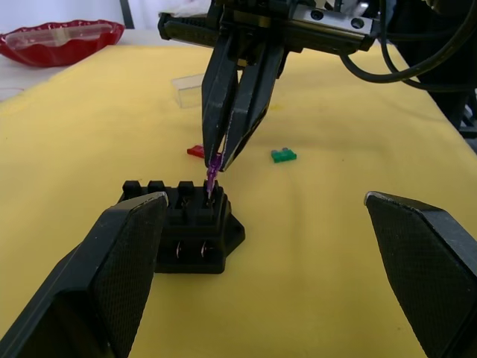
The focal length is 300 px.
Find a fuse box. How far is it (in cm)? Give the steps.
Pixel: (182, 224)
Edges: (181, 272), (182, 181)
Size in pixels = sqrt((182 - 181)^2 + (272 - 181)^2) = 91 px
Physical size: about 4.9 cm
Distance from the camera = focal length * physical size / size in pixels = 300 * 4.9 / 91 = 16.2 cm
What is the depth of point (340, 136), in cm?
26.0
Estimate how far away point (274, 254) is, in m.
0.164
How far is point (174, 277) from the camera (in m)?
0.158
